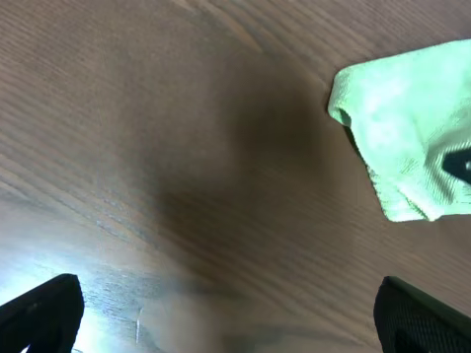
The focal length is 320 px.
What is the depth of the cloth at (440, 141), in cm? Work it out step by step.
Real size ≈ 15.4 cm
Opposite edges: (431, 48), (448, 214)
Size in the image = √((448 - 431)² + (214 - 48)²) = 167 px
Depth = focal length × real size / size in the image = 320 × 15.4 / 167 = 29.5 cm
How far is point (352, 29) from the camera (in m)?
0.291
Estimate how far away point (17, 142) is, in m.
0.210
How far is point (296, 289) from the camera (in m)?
0.245
